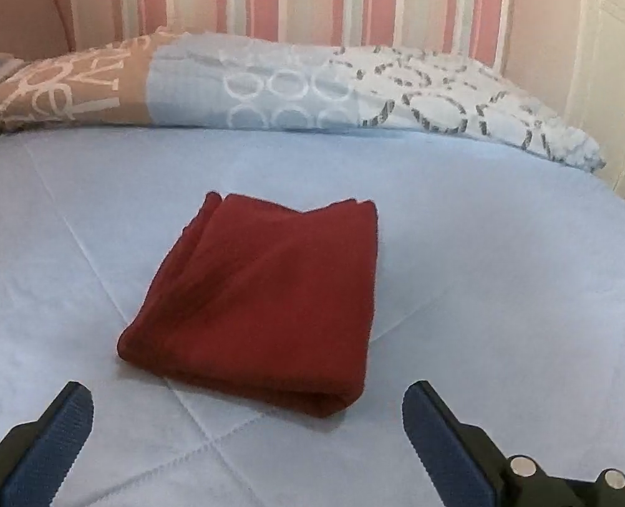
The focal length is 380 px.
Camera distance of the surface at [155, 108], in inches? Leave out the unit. 32.0
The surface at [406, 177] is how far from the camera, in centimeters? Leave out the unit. 69.1
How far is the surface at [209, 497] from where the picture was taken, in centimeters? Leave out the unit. 22.3
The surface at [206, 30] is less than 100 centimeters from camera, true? No
